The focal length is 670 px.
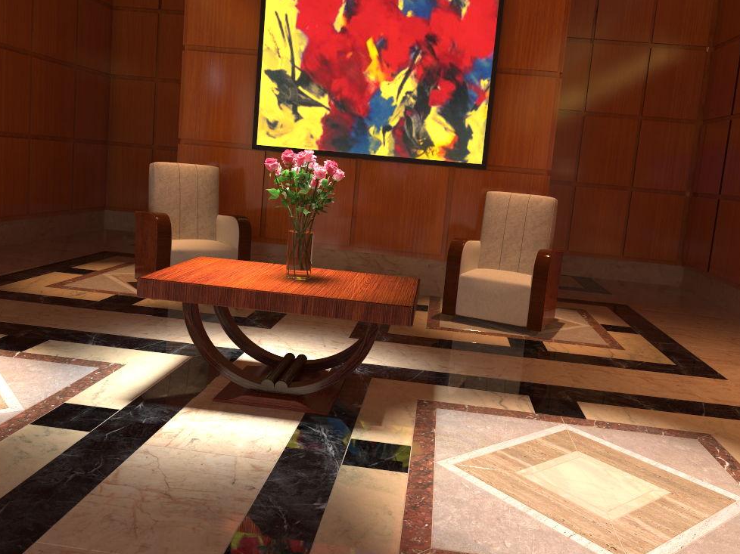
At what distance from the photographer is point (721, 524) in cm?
227

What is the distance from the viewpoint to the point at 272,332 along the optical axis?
4.19 metres

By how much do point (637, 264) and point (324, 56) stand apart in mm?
4457

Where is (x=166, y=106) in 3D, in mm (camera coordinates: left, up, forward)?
(2447, 2051, 8021)

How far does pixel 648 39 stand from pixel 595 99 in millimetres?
846

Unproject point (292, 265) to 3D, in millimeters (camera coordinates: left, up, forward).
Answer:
(356, 53, 3086)

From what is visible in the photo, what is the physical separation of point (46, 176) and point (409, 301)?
18.4 feet

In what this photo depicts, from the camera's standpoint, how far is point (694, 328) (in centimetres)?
544

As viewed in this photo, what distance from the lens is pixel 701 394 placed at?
3686mm

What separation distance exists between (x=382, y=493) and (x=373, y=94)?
3955 mm

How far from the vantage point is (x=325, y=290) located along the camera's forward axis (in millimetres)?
2893

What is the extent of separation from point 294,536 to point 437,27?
447 centimetres

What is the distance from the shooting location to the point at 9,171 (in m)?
6.41

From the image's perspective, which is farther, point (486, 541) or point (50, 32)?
point (50, 32)

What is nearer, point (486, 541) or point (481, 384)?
point (486, 541)

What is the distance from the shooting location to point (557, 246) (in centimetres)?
777

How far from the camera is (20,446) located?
94.4 inches

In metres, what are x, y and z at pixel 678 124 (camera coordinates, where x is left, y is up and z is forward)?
(-3.45, 1.71, 7.41)

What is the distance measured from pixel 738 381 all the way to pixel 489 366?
1.52m

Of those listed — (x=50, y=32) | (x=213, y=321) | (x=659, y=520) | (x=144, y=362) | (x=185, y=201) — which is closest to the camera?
(x=659, y=520)

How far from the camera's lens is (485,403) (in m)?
3.24

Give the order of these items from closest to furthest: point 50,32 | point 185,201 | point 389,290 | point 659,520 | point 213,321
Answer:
point 659,520
point 389,290
point 213,321
point 185,201
point 50,32

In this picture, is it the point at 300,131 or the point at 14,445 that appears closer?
the point at 14,445
